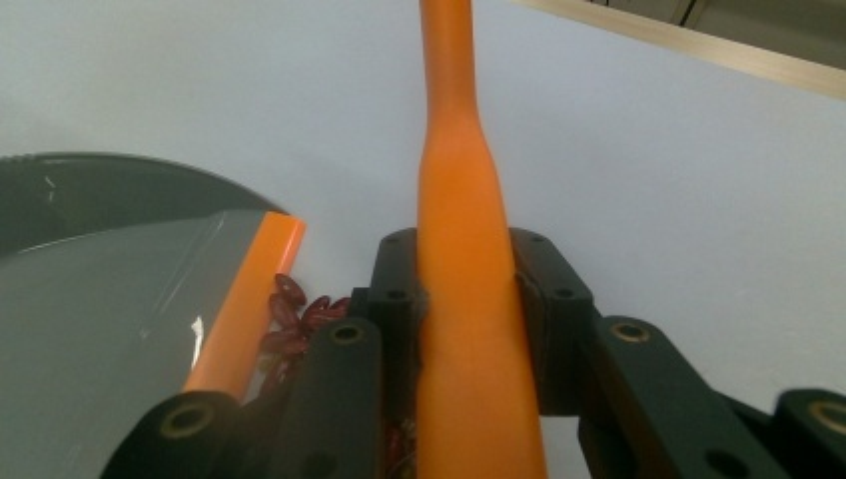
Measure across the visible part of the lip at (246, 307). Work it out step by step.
Actual size ≈ 1.9 cm
Edge pixels: (226, 298), (270, 318)
Size in the image = √((270 − 226)² + (318 − 298)²) = 48 px
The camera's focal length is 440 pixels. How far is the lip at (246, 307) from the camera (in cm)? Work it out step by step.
Distance = focal length × actual size / size in the image = 440 × 1.9 / 48 = 17.4 cm
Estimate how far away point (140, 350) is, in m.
0.148
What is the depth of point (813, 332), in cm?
16.5
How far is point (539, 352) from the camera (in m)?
0.078
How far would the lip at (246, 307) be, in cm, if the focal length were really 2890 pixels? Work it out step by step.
Distance = focal length × actual size / size in the image = 2890 × 1.9 / 48 = 114.4 cm
